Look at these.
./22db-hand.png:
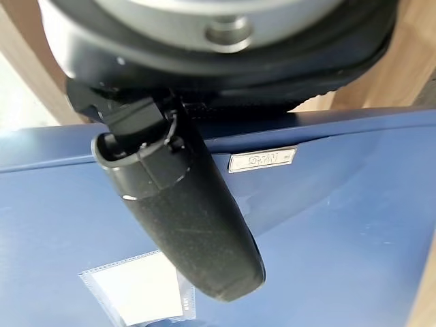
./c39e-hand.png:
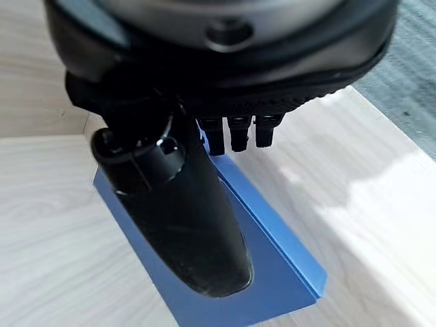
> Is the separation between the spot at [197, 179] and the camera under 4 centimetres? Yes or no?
No
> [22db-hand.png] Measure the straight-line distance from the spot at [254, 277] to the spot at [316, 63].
7.6 centimetres
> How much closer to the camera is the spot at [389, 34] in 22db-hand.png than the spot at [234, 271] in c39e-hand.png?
3.5 centimetres
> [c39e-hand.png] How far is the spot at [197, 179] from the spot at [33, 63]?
34.2 centimetres
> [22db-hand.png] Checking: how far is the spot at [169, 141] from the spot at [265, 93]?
3.2 centimetres
